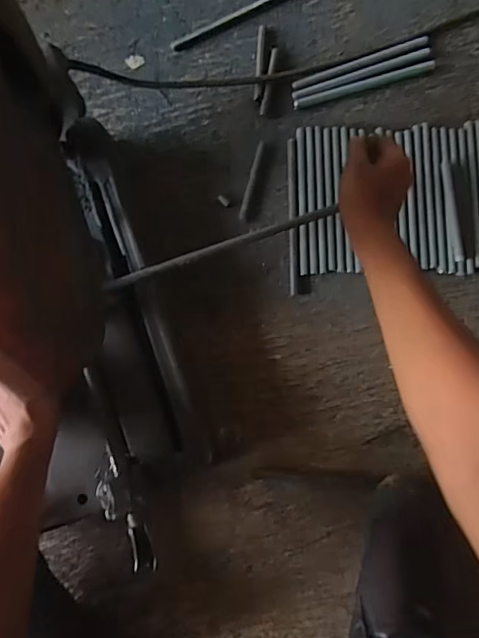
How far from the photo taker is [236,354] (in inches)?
23.94

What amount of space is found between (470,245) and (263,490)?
41.2 cm

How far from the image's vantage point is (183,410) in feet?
1.77

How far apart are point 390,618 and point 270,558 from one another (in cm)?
14.9

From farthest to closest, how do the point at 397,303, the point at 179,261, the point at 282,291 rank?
the point at 282,291, the point at 179,261, the point at 397,303

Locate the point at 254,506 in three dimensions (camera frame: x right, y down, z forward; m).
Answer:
(0.018, 0.234, 0.584)

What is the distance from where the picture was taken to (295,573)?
575mm

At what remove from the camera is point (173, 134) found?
649 millimetres

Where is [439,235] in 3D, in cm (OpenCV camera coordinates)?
(26.2, -10.9, 61.5)

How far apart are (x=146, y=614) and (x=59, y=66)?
631 mm

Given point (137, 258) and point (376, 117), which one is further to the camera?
point (376, 117)

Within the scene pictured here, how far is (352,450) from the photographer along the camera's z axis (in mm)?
592

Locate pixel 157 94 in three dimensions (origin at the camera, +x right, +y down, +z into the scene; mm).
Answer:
(-114, -314, 656)

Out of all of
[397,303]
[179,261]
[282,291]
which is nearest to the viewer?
[397,303]

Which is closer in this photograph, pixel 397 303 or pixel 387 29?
pixel 397 303

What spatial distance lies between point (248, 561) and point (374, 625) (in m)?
0.16

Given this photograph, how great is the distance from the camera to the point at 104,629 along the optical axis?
0.57 m

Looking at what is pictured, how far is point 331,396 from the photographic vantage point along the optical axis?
609 mm

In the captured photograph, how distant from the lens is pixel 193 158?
2.114 ft

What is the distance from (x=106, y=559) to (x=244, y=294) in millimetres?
372

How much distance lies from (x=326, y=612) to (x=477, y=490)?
360mm

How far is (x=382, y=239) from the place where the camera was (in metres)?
0.43

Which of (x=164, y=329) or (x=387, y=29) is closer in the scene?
(x=164, y=329)
